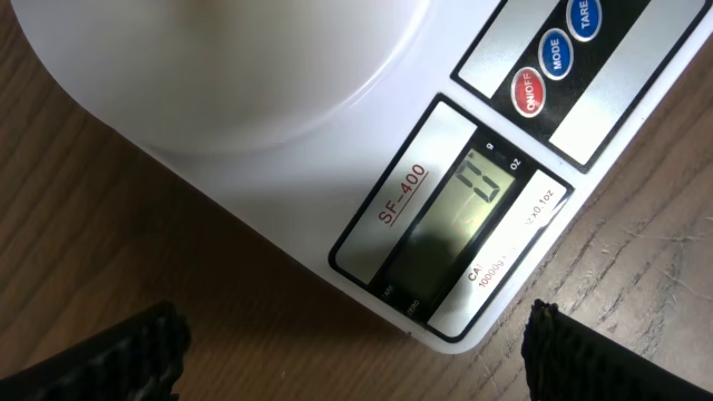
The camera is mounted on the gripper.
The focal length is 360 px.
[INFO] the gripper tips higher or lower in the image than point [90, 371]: Higher.
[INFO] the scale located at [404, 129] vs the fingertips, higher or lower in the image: Higher.
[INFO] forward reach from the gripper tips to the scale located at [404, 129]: 4.5 cm.
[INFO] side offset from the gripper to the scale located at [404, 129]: Right 1.6 cm.
